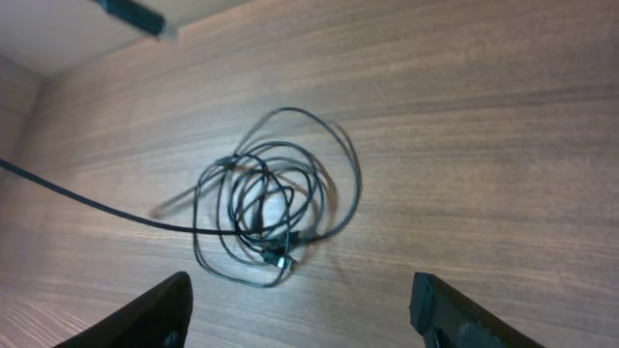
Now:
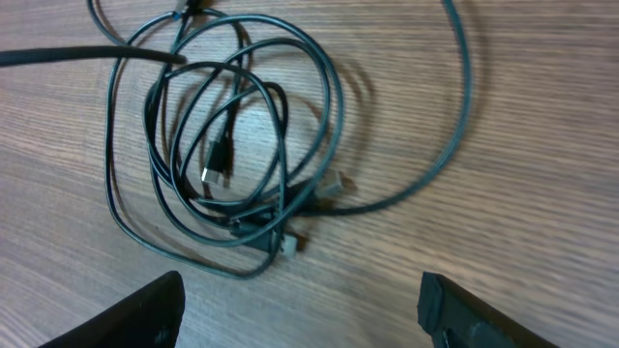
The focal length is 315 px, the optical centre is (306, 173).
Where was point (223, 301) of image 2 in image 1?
[261, 299]
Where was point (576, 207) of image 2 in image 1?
[406, 222]
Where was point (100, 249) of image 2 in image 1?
hidden
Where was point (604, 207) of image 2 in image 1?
[416, 220]
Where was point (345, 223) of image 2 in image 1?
[317, 246]
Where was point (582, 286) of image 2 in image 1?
[413, 255]
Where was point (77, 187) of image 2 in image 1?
[173, 253]
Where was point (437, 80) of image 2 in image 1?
[349, 176]
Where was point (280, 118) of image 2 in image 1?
[283, 201]
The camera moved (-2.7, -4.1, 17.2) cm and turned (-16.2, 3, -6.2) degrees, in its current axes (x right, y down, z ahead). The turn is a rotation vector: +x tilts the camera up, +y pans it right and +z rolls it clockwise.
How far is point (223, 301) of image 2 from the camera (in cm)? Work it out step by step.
Match in image 1: (261, 299)
Lens distortion: small
With the camera's turn undone = (261, 299) rotated by (16.2, -3, 6.2) degrees = (239, 199)
Shift in y = 199 - 301 = -102 px
Pixels from centre = 199 - 173 = 26 px
Depth = (focal length × move down - pixels from centre × move ahead) / shift = (315 × (-4.1) - 26 × 17.2) / (-102) = (-1291.5 - 447.2) / (-102) = -1738.7 / (-102) = 17.0 cm
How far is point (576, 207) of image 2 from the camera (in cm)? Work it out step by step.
Match in image 1: (406, 222)
Lens distortion: small
With the camera's turn undone = (406, 222) rotated by (16.2, -3, 6.2) degrees = (386, 142)
Shift in x = 386 - 576 = -190 px
Pixels from centre = 386 - 306 = 80 px
Depth = (focal length × move right - pixels from centre × move ahead) / shift = (315 × (-2.7) - 80 × 17.2) / (-190) = (-850.5 - 1376) / (-190) = -2226.5 / (-190) = 11.7 cm
